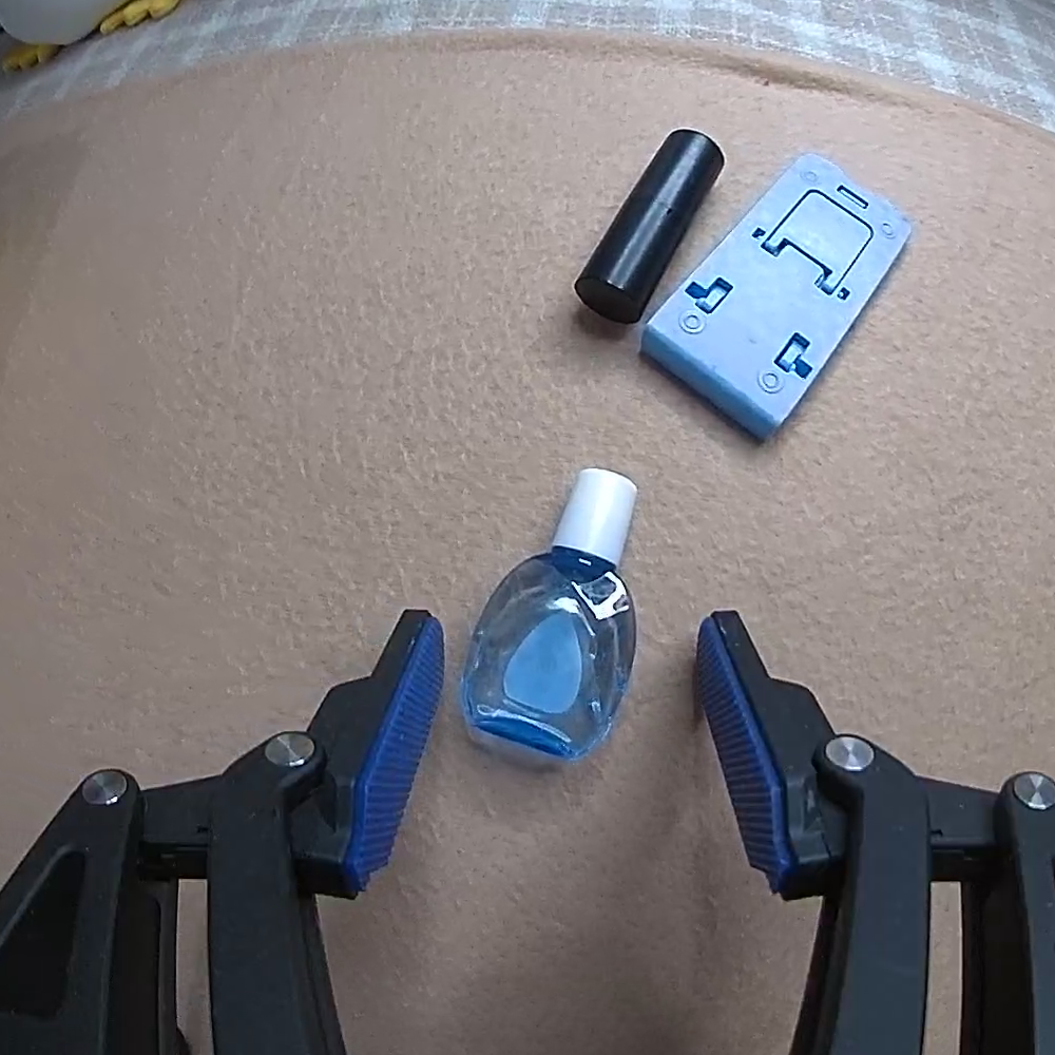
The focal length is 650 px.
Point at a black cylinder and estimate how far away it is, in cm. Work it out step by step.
Pixel: (619, 276)
Endpoints: (620, 207), (681, 240)
Apparent size = √((681 - 620)² + (240 - 207)²) = 69 px
True size ≈ 1.6 cm
Distance = focal length × true size / apparent size = 650 × 1.6 / 69 = 15.1 cm
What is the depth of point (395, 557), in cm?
13.9
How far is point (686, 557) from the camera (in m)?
0.14
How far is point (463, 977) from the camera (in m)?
0.11
